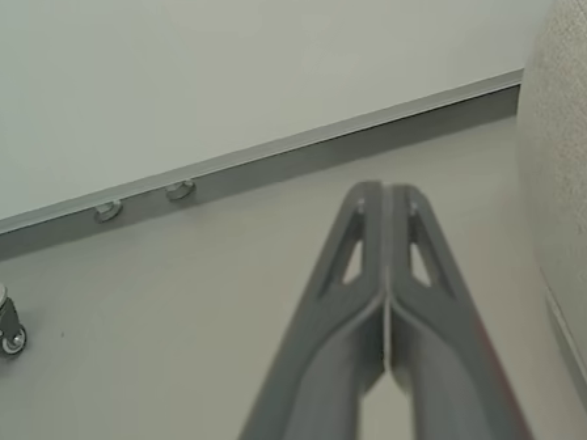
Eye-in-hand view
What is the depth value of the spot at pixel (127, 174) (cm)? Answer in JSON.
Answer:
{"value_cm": 77.6}
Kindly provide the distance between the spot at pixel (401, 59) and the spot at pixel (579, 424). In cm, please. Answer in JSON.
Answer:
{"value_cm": 39.0}
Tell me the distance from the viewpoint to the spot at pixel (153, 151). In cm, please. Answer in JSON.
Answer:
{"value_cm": 75.3}
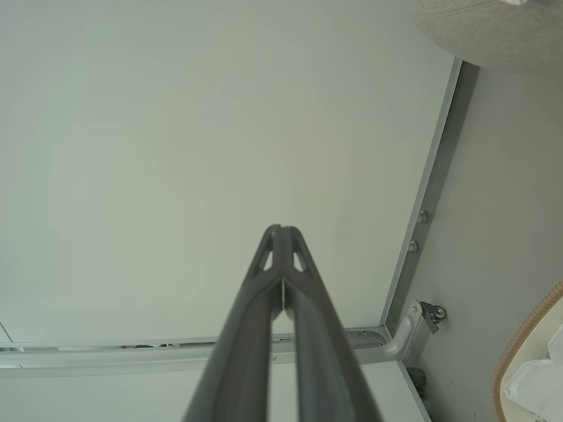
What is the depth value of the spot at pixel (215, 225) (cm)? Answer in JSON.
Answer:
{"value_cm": 70.1}
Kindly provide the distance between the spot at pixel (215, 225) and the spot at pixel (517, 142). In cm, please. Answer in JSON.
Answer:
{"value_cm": 63.9}
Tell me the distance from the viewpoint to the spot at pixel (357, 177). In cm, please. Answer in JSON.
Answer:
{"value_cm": 68.0}
